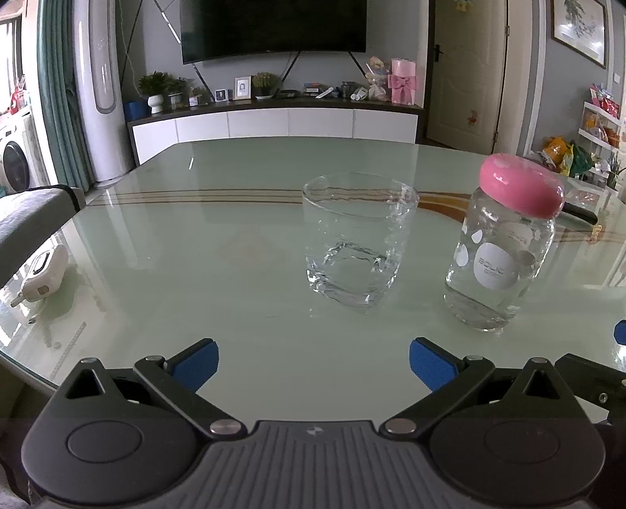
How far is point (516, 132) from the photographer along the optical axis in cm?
231.0

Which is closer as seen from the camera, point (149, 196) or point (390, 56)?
point (149, 196)

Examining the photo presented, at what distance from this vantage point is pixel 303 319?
0.264 meters

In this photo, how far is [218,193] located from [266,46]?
220.0cm

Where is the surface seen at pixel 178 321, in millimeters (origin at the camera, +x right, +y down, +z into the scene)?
(-124, 61, 257)

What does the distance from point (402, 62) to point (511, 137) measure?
141.0cm

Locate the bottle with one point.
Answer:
(501,253)

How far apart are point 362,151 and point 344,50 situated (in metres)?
1.918

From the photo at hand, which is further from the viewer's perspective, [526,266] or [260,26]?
[260,26]

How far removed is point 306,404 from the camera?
197 millimetres

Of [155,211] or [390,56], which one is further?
[390,56]

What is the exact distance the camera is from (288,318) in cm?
26.4

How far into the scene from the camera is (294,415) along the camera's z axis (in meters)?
0.190

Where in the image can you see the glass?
(357, 241)

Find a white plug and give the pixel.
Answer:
(42, 275)

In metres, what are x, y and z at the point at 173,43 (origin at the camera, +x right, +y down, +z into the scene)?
(-1.237, -1.912, 2.000)

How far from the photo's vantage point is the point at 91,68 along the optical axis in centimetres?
164.6

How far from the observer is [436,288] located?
295 mm

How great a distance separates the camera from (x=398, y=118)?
2029 millimetres

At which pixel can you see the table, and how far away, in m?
[172,249], 0.350 m

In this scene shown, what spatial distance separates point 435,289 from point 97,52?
2961 millimetres
